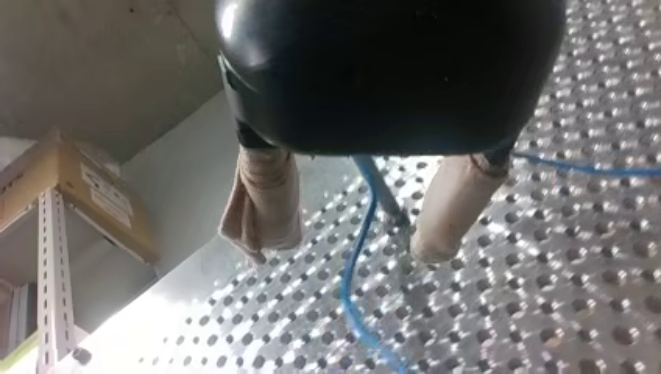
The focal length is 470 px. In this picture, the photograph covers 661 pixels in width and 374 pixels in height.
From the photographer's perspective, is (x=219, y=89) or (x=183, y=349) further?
(x=219, y=89)

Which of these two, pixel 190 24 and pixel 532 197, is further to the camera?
pixel 190 24

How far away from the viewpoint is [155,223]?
1.800 m

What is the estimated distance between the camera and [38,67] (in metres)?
1.981

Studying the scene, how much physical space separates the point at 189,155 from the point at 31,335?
1.314 m

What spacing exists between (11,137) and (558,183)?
7.476ft

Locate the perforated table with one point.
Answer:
(546, 310)

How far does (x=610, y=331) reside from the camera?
0.655ft

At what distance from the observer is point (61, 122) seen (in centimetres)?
210.8

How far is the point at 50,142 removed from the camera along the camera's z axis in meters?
1.581

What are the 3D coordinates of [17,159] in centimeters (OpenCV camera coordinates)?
(-109.4, -14.5, 163.4)

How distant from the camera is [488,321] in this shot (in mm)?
227

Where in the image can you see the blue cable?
[346,287]

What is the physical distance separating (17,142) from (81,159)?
515mm

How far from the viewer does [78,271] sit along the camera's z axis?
55.31 inches

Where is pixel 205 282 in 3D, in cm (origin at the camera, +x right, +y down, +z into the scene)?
(-9.5, 5.9, 34.6)

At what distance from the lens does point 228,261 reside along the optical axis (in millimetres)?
349

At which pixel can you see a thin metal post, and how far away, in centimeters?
(382, 195), 28.7 centimeters

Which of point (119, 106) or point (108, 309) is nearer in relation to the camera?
point (108, 309)

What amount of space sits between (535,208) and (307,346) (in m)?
0.147
